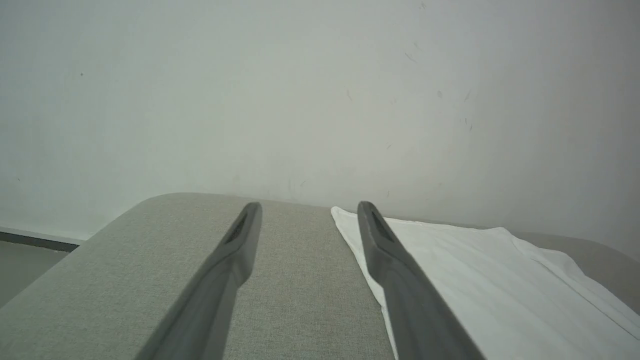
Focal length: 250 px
depth of the spot at (x=166, y=108)
Answer in centimetres. Answer in a sentence.
Answer: From the viewpoint of this photo, the spot at (x=166, y=108) is 58.6 cm away.
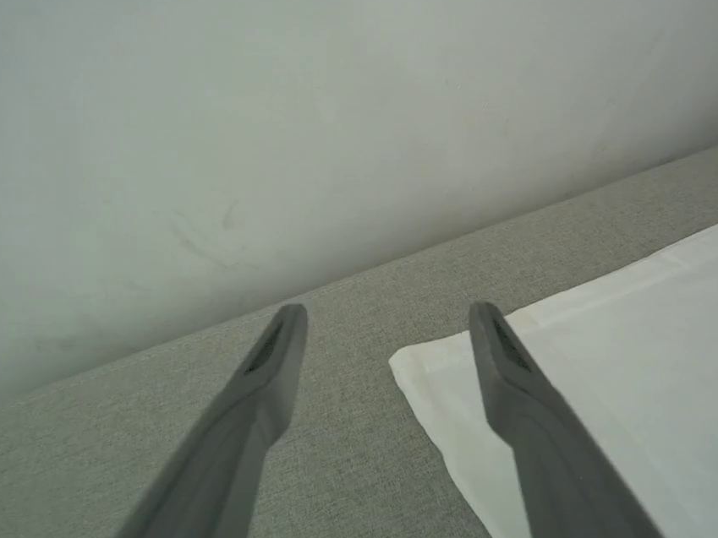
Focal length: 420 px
depth of the pale scuffed wall located at (x=205, y=129)
Answer in centimetres. Answer in a sentence.
Answer: From the viewpoint of this photo, the pale scuffed wall located at (x=205, y=129) is 24.7 cm away.
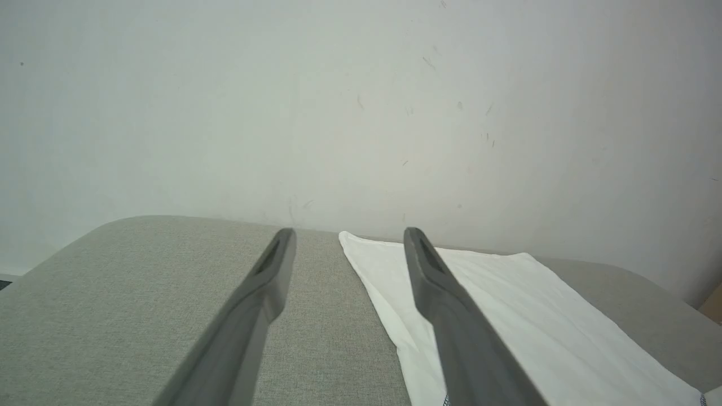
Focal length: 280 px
depth of the plain white wall located at (x=361, y=101)
Answer in centimetres. Answer in a sentence.
Answer: From the viewpoint of this photo, the plain white wall located at (x=361, y=101) is 53.4 cm away.
